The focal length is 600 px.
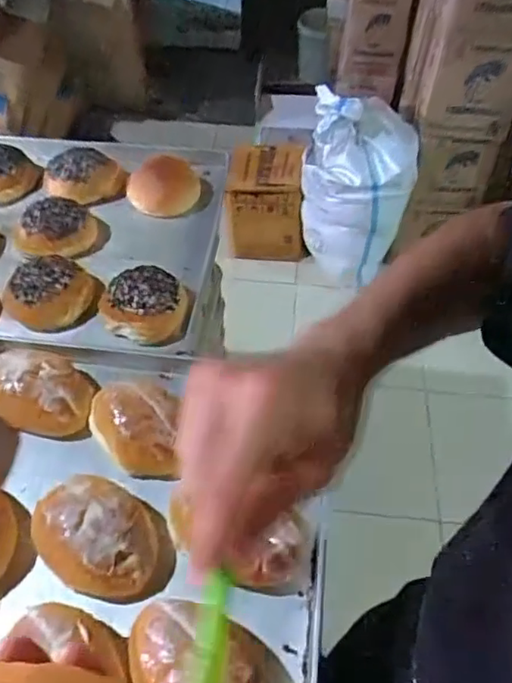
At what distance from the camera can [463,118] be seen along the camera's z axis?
164.6 cm

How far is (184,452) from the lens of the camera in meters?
0.277

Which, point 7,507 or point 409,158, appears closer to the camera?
point 7,507

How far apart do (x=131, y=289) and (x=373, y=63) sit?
1506mm

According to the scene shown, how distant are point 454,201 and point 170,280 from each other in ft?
4.484

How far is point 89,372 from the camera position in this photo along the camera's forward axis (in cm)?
73.0

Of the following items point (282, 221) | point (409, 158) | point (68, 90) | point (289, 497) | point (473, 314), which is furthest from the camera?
point (68, 90)

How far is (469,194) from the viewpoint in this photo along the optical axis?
1.847m

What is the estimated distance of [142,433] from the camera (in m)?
0.620

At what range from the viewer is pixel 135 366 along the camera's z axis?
2.368 feet

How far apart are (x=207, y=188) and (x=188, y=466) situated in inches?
30.56

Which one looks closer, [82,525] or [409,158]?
[82,525]

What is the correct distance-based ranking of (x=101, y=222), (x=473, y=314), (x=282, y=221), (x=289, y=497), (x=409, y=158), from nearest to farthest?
(x=289, y=497), (x=473, y=314), (x=101, y=222), (x=409, y=158), (x=282, y=221)

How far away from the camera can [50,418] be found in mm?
653

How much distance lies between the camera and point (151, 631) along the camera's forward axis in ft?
1.667

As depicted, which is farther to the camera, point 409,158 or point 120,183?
point 409,158

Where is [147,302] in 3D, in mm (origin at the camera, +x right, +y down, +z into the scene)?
(-138, -50, 757)

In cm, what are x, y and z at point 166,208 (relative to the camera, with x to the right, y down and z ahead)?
(-14.3, -21.3, 95.0)

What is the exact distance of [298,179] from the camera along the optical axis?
6.023 feet

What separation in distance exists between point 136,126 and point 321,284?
1203 mm

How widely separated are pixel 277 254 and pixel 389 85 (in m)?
0.700

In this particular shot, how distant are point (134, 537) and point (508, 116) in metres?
1.610

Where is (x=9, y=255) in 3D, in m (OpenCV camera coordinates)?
(-0.355, -0.124, 0.859)
